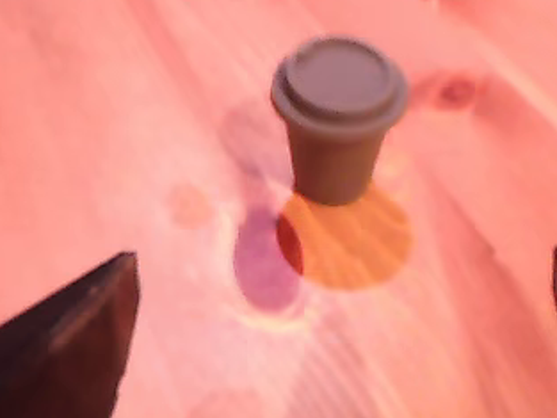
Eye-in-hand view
> Along the viewing direction, how far away is the small grey-brown tapered coffee capsule (centimetres)?
19.9
> To pick up the small grey-brown tapered coffee capsule, how wide is it across (centimetres)?
3.2
